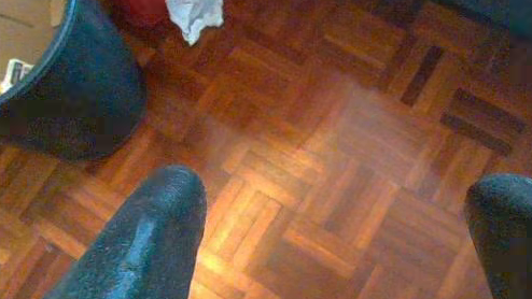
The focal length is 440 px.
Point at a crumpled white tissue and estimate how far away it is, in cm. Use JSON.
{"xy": [197, 10], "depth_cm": 76.1}
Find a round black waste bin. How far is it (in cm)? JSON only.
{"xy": [55, 71], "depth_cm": 46.7}
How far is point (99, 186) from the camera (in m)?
0.726
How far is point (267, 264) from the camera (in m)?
0.677
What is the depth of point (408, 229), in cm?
67.7
